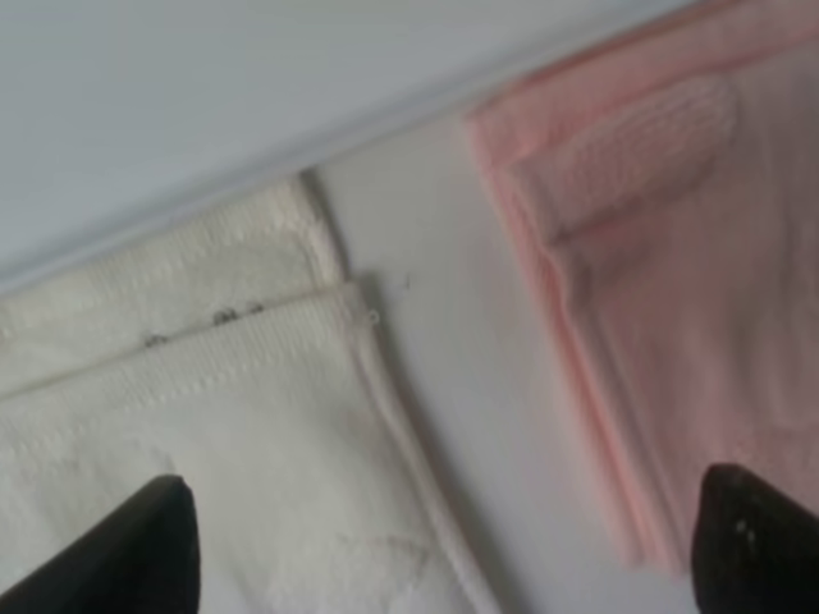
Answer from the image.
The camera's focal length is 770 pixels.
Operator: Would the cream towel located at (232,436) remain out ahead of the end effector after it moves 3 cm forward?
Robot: Yes.
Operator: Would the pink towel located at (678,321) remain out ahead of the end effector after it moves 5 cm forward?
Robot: Yes.
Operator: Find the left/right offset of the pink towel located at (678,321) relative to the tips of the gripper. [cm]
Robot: right: 5.8
